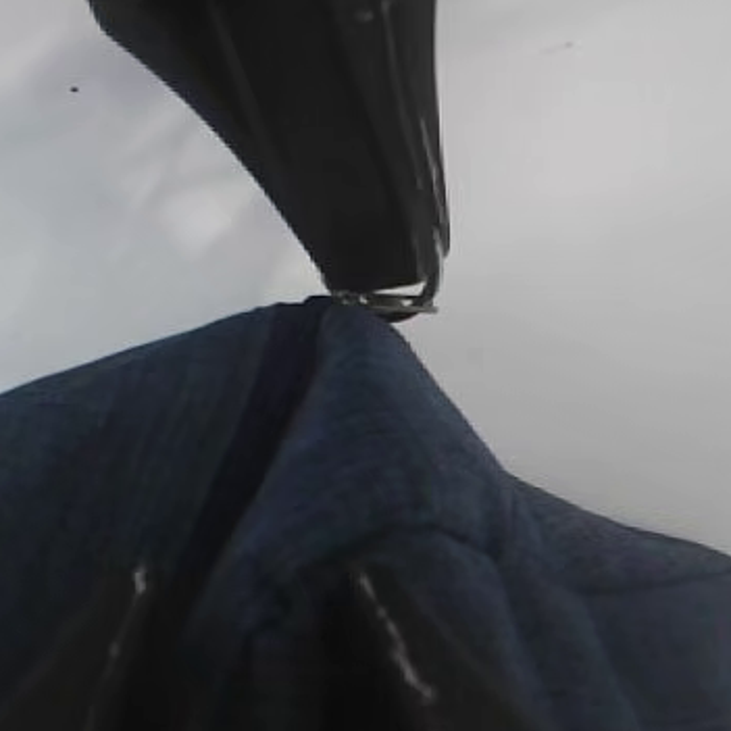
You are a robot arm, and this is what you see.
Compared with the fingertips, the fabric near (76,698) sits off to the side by 1.5 cm left.
